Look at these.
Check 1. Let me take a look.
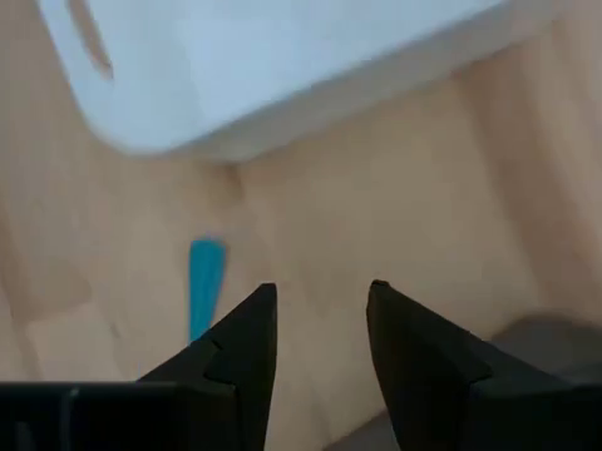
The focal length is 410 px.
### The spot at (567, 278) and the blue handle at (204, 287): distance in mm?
It's about 166 mm.

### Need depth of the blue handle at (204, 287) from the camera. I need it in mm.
It's 195 mm away.

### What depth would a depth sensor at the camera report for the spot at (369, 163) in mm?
It's roughly 188 mm from the lens.

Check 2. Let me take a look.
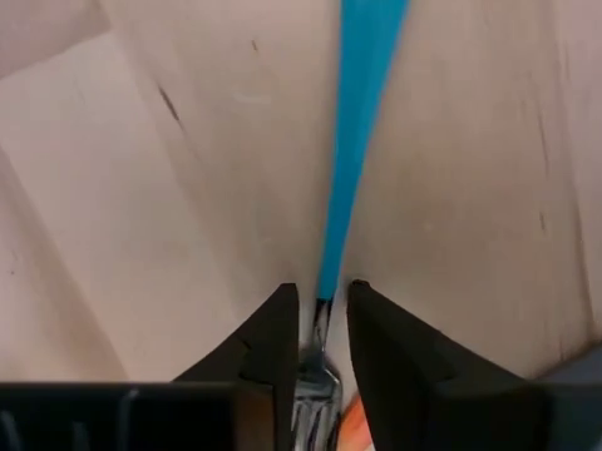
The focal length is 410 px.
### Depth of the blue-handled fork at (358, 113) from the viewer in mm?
Estimated at 93 mm.

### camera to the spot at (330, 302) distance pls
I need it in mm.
The camera is 108 mm from the spot at (330, 302).

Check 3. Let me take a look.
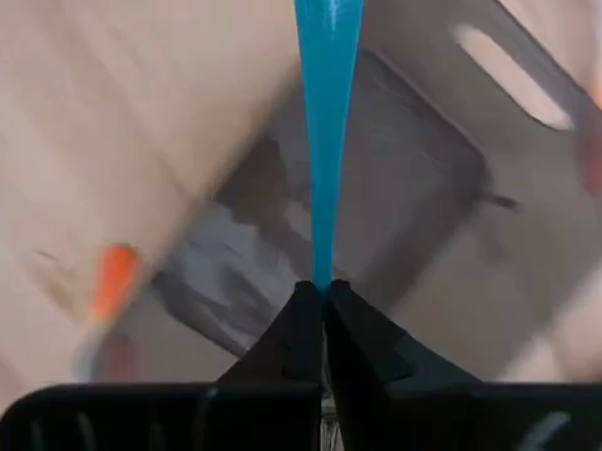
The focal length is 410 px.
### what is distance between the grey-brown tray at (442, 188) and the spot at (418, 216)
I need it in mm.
Approximately 20 mm.

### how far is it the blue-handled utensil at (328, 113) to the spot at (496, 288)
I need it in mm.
201 mm

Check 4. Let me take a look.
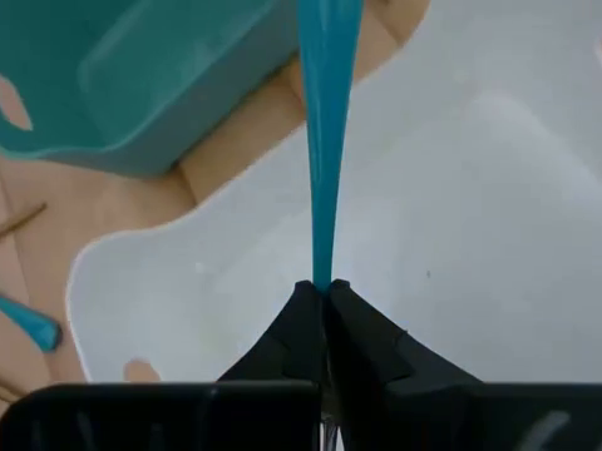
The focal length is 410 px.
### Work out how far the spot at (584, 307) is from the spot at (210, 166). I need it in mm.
roughly 186 mm

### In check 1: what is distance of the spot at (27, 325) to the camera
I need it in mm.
Roughly 203 mm from the viewpoint.

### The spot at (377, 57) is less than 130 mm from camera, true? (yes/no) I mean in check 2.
yes

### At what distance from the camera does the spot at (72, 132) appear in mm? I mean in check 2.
Estimated at 96 mm.

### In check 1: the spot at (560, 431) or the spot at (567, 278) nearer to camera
The spot at (560, 431).

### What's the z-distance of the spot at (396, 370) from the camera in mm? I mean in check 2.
Maybe 76 mm.

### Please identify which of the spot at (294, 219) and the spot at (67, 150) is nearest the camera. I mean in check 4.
The closer one is the spot at (67, 150).

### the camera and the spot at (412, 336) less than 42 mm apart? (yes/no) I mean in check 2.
no

